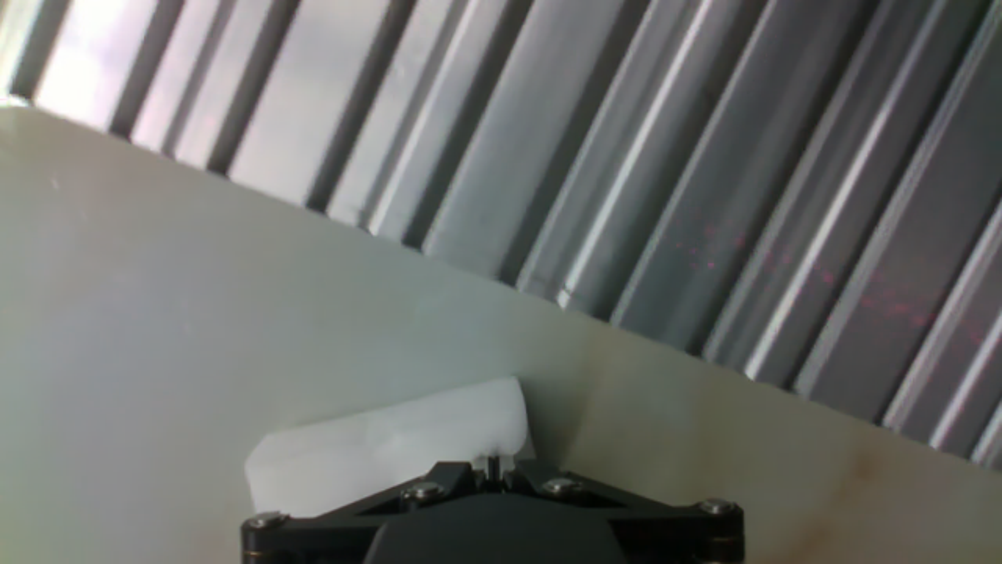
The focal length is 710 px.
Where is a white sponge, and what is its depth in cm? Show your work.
Location: (321, 464)
Endpoints: (250, 485), (525, 418)
Apparent size = sqrt((525 - 250)^2 + (485 - 418)^2) = 283 px
True size: about 9.6 cm
Distance = focal length * true size / apparent size = 710 * 9.6 / 283 = 24.1 cm
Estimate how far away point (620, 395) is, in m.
0.280
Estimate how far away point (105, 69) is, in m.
0.270
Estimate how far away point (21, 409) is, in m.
0.283
